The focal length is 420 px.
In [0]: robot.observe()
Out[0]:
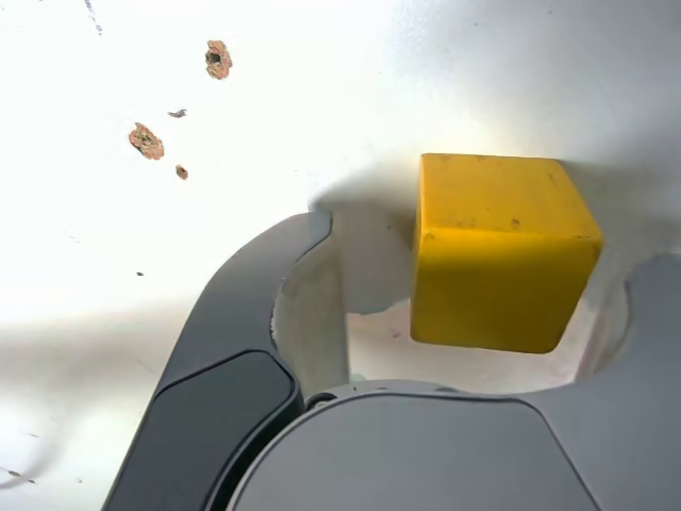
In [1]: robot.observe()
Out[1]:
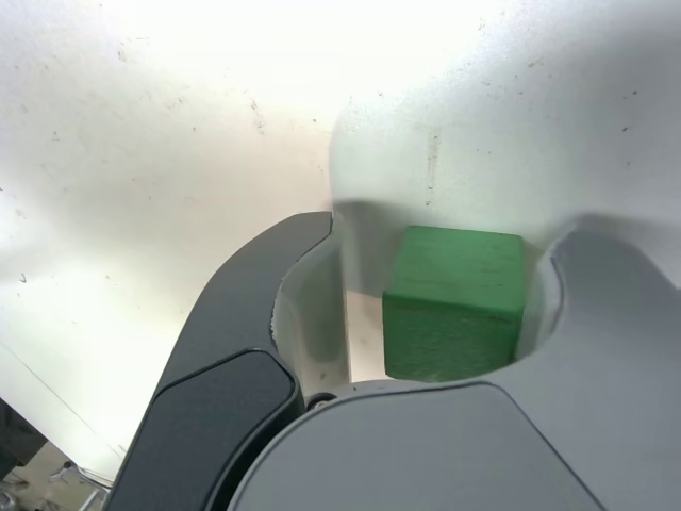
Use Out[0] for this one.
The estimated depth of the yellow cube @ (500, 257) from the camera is 9.2 cm.
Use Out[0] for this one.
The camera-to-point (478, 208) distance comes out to 9.7 cm.
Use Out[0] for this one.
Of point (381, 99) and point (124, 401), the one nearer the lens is point (381, 99).
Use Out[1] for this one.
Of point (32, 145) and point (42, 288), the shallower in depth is point (32, 145).
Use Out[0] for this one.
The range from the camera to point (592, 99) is 10.8 cm.
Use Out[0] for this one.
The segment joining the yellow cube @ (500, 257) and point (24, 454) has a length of 41.0 cm.
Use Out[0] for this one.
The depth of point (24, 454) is 33.4 cm.
